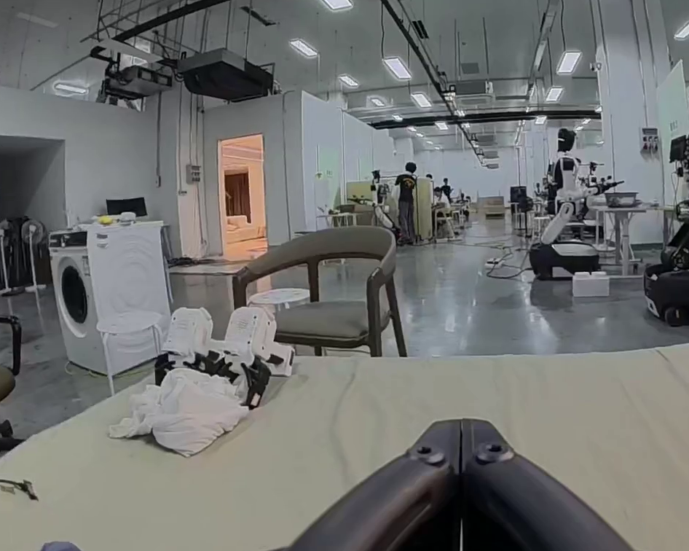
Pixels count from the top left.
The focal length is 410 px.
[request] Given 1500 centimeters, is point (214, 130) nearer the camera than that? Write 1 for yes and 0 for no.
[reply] 1
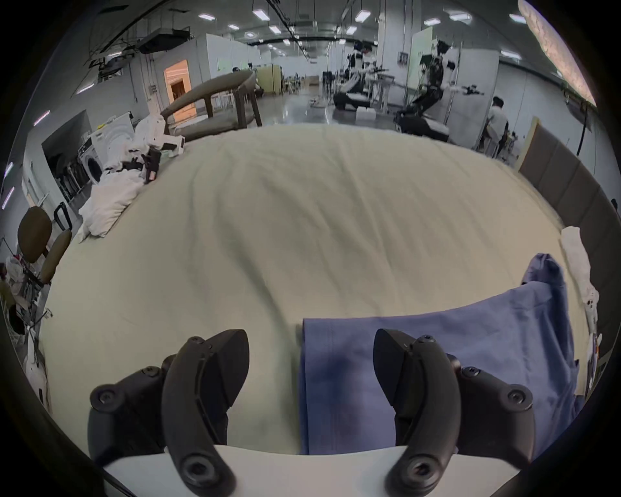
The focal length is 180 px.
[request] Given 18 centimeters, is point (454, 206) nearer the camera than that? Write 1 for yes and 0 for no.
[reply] 0
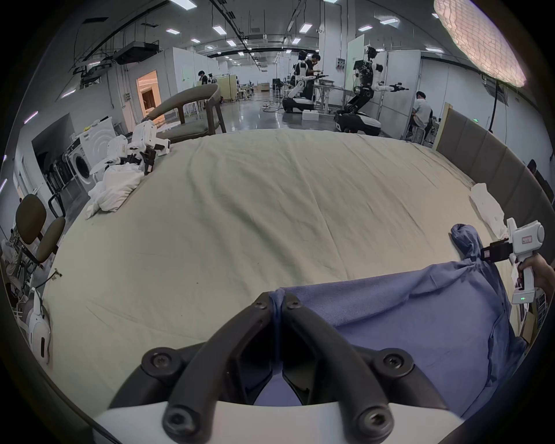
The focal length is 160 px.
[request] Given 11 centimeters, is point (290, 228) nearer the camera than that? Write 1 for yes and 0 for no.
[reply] 0
